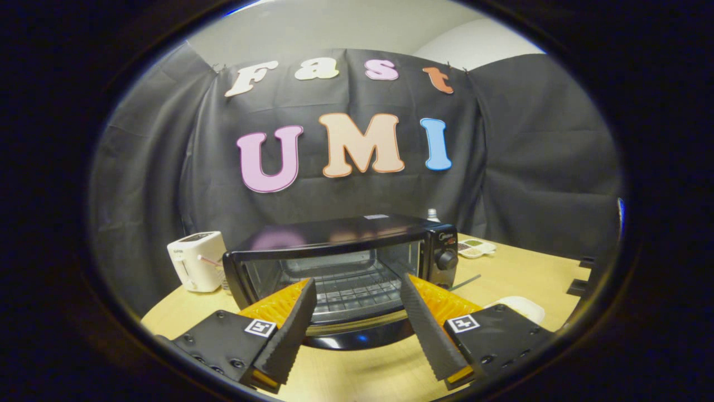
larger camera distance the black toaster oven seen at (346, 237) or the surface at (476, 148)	surface at (476, 148)
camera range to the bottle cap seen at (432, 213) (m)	0.537
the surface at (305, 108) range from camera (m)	0.679
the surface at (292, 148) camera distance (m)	0.683
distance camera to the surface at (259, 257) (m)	0.170
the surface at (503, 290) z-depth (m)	0.280
